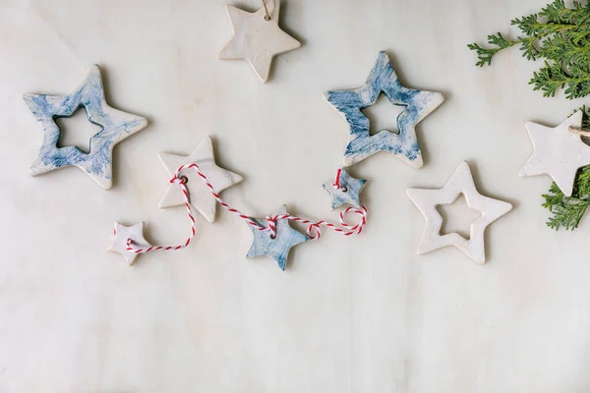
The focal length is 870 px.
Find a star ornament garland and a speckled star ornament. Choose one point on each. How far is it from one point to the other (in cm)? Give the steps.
Star ornament garland: pixel (262, 228), depth ≈ 68.8 cm
Speckled star ornament: pixel (94, 115), depth ≈ 67.7 cm
Difference in the image plane ≈ 15.7 cm
Depth difference = 68.8 - 67.7 = 1.1 cm
Total distance = √(difference in the image plane² + depth difference²) = √(15.7² + 1.1²) = 15.7 cm
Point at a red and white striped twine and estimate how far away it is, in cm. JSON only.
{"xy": [253, 222], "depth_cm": 68.9}
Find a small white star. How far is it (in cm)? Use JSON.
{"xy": [447, 197], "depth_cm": 70.9}
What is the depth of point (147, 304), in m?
0.696
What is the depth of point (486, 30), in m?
0.718
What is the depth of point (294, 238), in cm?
69.5
